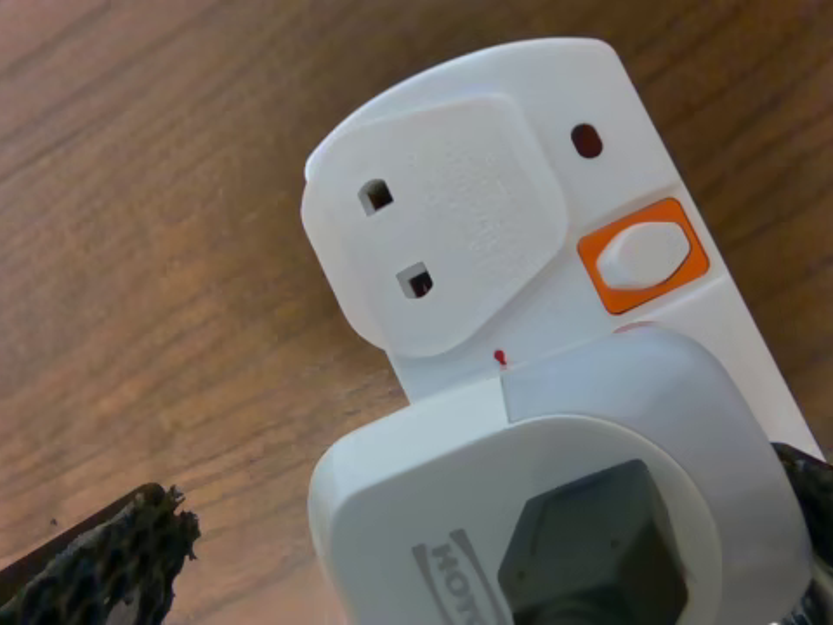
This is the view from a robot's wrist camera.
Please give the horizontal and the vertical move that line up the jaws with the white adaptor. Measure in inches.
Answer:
right 0.6, then up 1.4
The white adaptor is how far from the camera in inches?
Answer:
4.1
